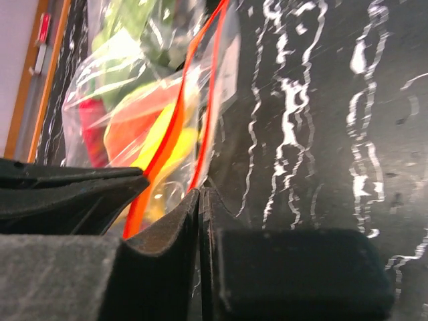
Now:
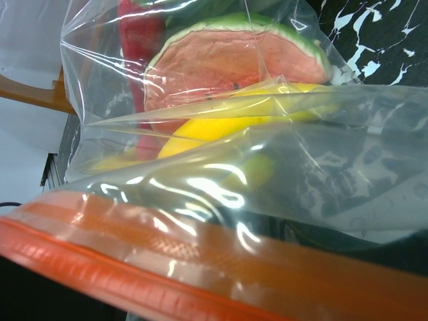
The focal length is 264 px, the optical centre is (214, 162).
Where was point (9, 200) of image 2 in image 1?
out of view
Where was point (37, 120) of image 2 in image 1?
out of view
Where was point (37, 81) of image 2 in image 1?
out of view
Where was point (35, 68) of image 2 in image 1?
out of view
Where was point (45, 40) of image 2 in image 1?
out of view
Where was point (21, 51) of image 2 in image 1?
out of view
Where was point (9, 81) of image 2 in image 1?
out of view
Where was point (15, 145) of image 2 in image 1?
out of view
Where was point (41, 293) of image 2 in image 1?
on the gripper
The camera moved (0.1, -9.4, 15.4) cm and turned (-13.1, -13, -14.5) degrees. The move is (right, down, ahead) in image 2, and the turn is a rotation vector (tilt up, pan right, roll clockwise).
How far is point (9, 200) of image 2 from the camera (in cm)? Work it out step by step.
Match in image 1: out of view, so can't triangulate
Depth by eye ≈ 64.4 cm
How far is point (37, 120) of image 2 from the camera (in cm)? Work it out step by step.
Match in image 1: out of view, so can't triangulate
Depth by eye ≈ 59.3 cm
